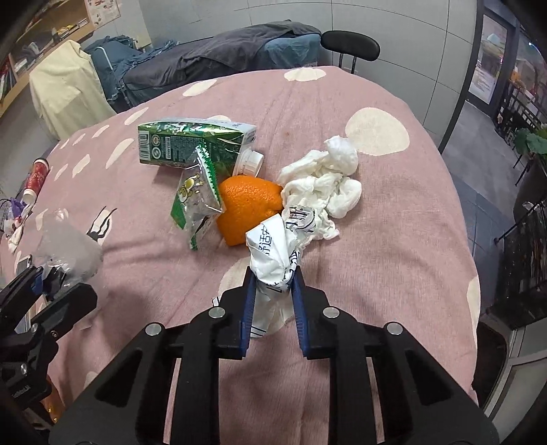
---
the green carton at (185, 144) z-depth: 172 millimeters
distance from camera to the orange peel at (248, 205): 166 millimeters
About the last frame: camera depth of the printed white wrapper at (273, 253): 106 millimeters
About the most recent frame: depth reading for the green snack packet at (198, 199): 144 millimeters
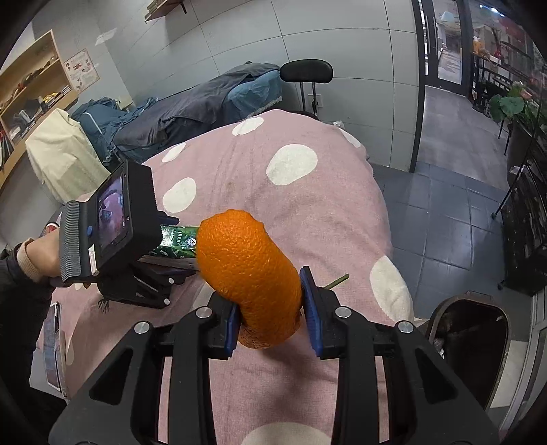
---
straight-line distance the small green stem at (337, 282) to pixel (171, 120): 946 millimeters
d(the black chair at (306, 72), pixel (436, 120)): 1981 millimeters
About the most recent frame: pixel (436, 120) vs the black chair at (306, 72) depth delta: 845 millimeters
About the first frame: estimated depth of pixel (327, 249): 163 millimeters
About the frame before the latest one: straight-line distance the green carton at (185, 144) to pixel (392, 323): 201 millimeters
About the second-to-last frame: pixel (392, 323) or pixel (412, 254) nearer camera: pixel (392, 323)
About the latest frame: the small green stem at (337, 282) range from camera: 164 millimeters
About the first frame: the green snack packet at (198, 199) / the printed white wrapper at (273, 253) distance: 74 millimeters
